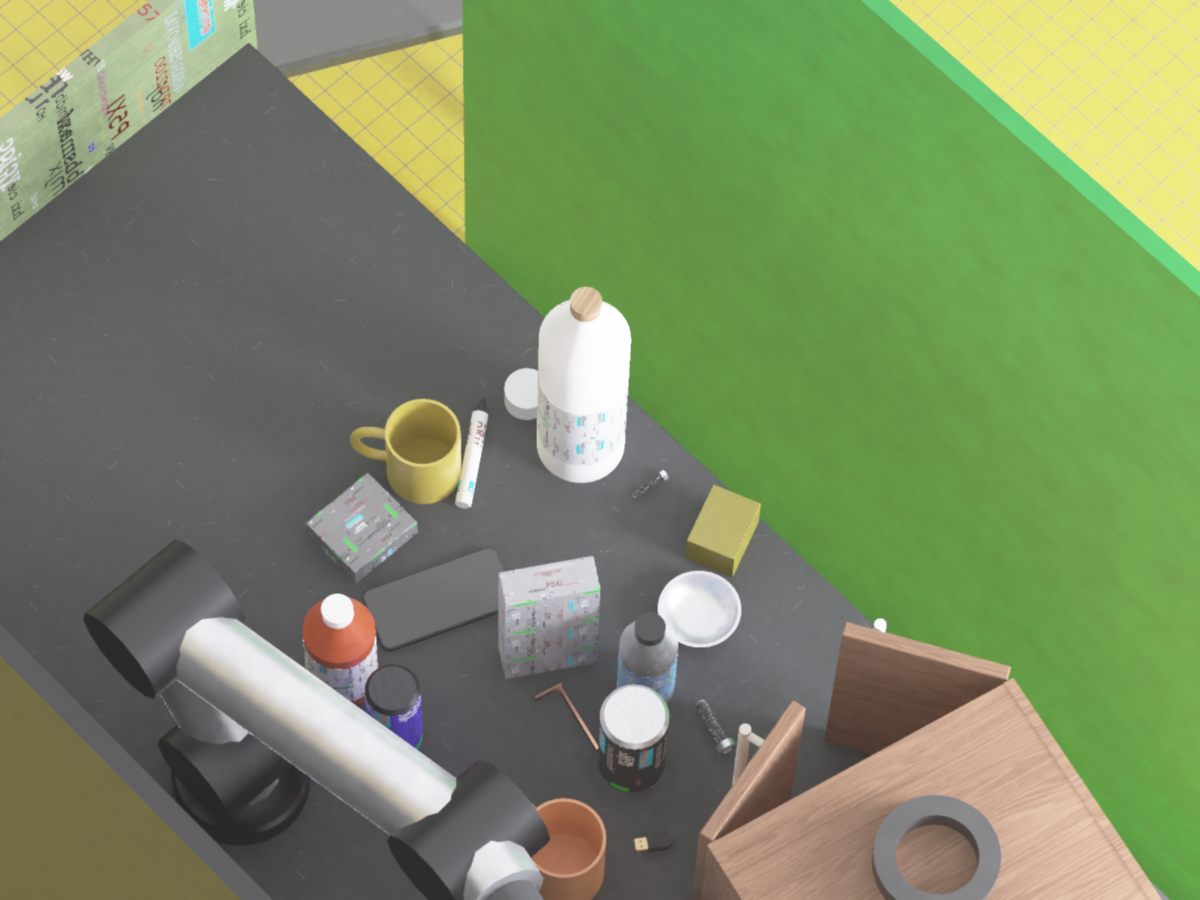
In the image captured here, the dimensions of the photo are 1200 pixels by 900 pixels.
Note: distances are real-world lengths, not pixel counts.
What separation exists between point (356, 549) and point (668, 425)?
3.683ft

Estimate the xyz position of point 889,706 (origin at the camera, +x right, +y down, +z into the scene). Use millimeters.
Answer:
(275, 244, 4371)

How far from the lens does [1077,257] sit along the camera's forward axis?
14.570 feet

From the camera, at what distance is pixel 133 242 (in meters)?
4.718

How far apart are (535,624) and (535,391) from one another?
1.024 feet

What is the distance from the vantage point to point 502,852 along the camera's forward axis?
4.174m

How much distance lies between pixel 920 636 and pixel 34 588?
50.87 inches

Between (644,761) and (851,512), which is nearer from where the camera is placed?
(644,761)

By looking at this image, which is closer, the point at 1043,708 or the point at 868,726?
the point at 868,726

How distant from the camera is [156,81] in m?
4.726

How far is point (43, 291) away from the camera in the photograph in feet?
15.391

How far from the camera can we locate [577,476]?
4.598 meters

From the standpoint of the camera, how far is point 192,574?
423.5cm

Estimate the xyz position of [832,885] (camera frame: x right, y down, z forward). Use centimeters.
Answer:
(21.0, 39.3, 414.8)

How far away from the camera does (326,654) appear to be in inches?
172.94

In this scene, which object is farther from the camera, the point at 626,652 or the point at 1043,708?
the point at 1043,708

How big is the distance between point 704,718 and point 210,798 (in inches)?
19.55

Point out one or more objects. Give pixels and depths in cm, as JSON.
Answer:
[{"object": "mug", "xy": [571, 851], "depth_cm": 443.7}, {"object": "block", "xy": [722, 531], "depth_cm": 454.2}]
